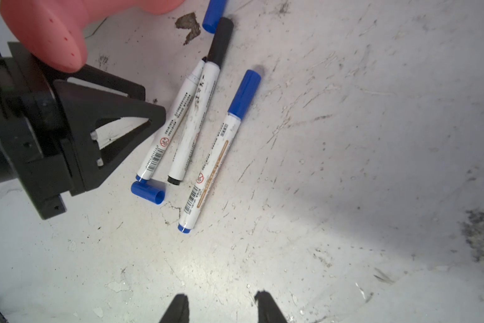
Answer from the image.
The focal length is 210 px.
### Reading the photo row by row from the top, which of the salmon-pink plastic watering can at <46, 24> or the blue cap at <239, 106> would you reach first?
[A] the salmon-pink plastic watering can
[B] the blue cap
[A]

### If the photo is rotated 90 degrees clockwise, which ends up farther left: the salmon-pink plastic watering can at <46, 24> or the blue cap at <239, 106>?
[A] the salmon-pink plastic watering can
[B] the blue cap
[B]

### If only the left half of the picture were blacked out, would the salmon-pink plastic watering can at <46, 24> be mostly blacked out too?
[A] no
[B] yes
[B]

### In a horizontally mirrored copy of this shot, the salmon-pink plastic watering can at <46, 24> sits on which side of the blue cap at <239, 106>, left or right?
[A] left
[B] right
[B]

